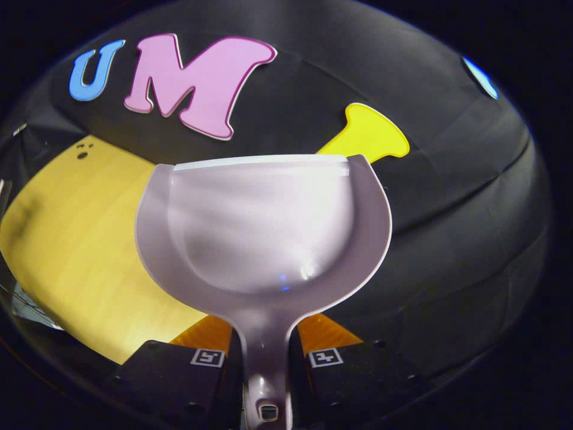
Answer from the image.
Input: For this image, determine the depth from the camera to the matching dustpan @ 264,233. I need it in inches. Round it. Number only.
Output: 6
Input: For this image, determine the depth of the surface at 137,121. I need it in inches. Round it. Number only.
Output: 14
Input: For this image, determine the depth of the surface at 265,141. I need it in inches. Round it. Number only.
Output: 15
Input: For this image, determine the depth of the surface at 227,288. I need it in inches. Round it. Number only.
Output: 5
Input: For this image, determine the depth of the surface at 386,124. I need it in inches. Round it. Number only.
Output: 12
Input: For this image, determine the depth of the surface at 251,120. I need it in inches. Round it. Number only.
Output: 14
